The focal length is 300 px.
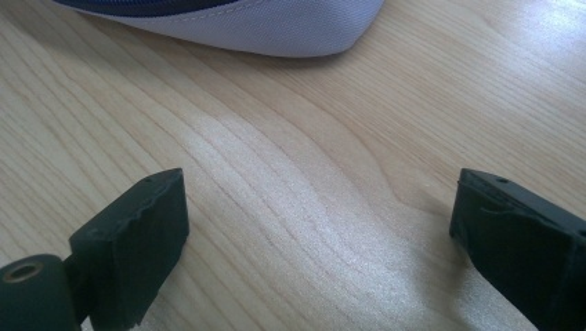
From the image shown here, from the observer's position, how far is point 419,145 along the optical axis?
0.114 meters

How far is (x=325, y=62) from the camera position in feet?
0.441

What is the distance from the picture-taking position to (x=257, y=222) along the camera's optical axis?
0.101 meters

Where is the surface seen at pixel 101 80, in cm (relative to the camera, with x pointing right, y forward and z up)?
(-8.4, 13.1, 3.7)

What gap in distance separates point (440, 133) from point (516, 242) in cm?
5.9

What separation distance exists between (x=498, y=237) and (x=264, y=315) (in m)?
0.065

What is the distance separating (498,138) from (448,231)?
4.6 centimetres

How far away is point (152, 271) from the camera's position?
6.8 centimetres

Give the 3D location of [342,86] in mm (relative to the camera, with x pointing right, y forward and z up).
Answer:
(21, 128, 34)

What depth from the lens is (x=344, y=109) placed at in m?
0.122

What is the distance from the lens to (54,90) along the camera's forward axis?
0.421ft

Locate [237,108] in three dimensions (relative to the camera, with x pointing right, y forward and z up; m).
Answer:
(-0.023, 0.123, 0.023)

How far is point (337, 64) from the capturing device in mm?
134

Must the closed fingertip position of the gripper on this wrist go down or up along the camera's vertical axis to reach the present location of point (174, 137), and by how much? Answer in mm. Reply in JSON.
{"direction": "up", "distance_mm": 17}

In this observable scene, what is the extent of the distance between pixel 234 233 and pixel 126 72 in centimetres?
9.1

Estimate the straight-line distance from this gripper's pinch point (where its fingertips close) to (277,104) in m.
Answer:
0.037

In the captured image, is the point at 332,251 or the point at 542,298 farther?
the point at 332,251

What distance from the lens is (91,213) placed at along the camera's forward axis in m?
0.102

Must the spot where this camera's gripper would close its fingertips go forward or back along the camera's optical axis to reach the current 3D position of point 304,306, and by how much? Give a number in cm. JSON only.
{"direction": "back", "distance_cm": 2.4}

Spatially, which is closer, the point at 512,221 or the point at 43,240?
the point at 512,221

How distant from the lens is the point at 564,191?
0.344ft

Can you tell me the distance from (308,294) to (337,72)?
0.091 meters

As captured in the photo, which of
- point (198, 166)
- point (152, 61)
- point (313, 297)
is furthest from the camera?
point (152, 61)

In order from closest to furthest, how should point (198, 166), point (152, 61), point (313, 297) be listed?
point (313, 297), point (198, 166), point (152, 61)

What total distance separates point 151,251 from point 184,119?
66 millimetres

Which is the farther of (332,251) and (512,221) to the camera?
(332,251)

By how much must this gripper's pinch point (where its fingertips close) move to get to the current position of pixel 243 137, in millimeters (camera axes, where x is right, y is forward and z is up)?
(-28, 4, 17)
